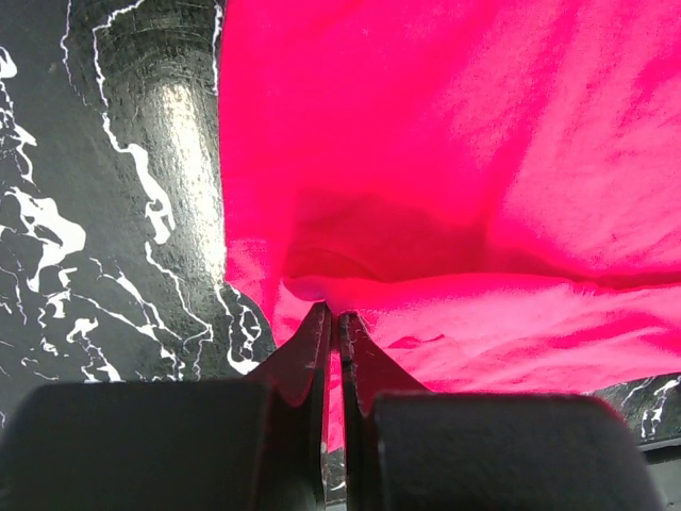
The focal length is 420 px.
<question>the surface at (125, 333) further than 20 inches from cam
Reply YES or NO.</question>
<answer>NO</answer>
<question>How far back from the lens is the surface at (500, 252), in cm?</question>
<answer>23.6</answer>
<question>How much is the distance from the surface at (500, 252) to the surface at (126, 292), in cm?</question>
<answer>21.2</answer>
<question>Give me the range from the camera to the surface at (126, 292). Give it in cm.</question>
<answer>23.0</answer>
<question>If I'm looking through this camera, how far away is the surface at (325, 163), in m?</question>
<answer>0.202</answer>
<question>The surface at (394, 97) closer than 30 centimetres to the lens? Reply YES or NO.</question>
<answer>YES</answer>
